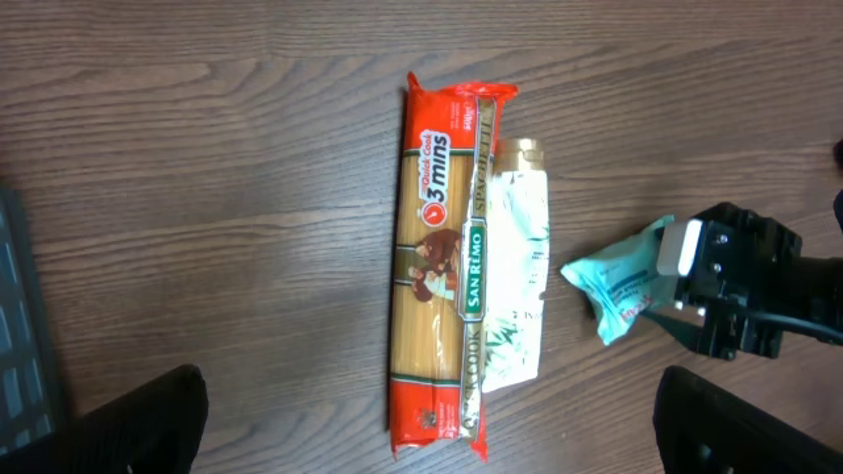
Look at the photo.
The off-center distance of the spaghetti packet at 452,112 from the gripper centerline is 0.023 meters right.
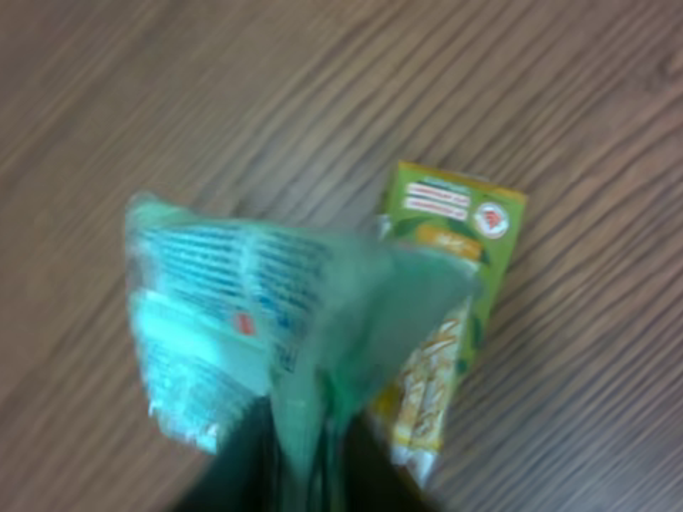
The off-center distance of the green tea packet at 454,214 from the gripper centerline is 0.062 meters right.
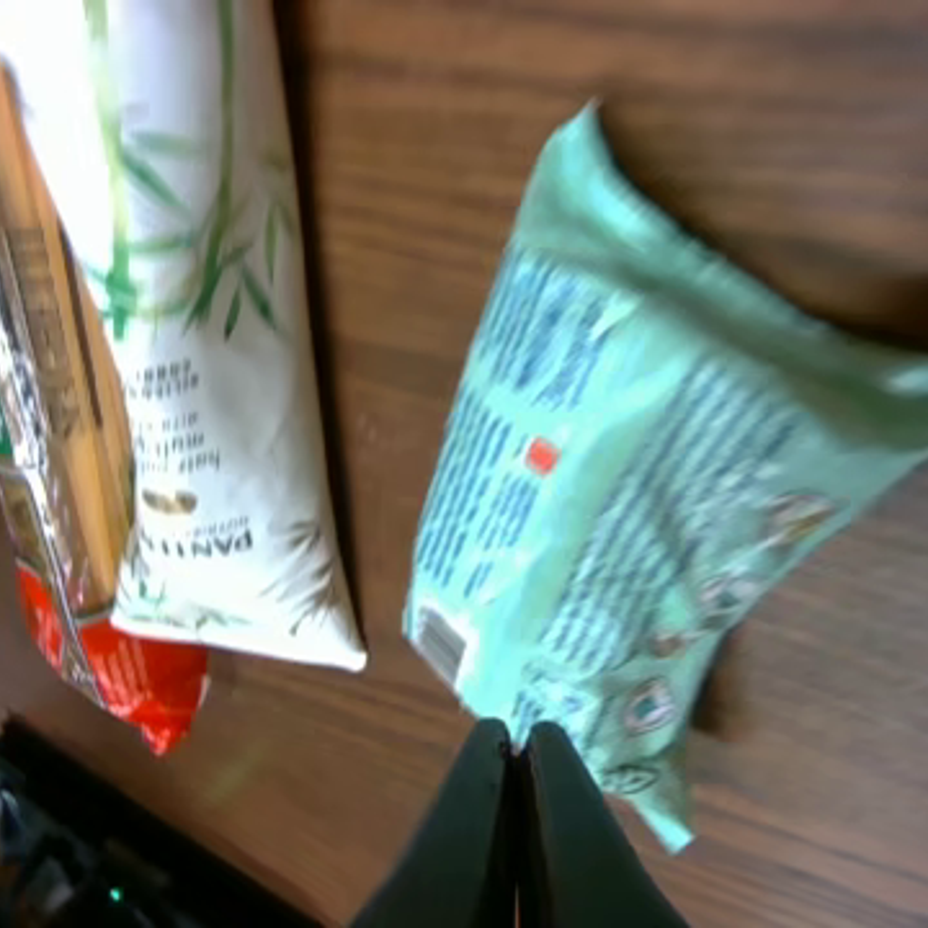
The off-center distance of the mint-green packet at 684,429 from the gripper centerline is 0.025 meters right.
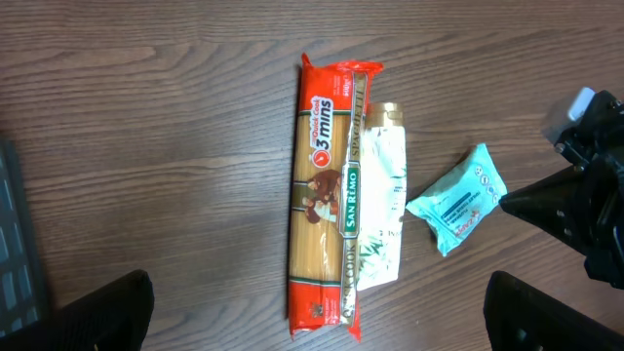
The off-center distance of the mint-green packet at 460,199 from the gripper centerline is 0.182 meters right.
